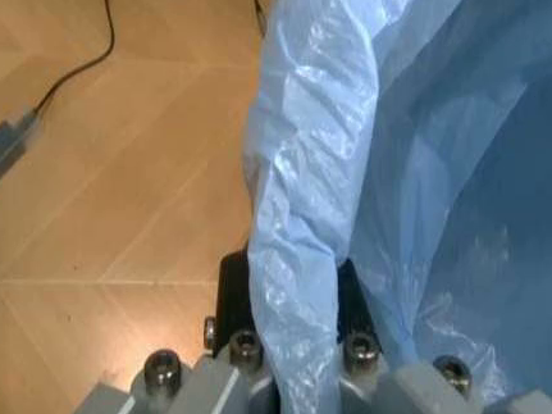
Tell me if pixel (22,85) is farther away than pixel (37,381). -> yes
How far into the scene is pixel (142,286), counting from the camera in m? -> 0.768 m
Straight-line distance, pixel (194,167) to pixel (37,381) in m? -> 0.422 m
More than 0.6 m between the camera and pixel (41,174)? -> yes
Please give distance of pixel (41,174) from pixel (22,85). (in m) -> 0.171 m
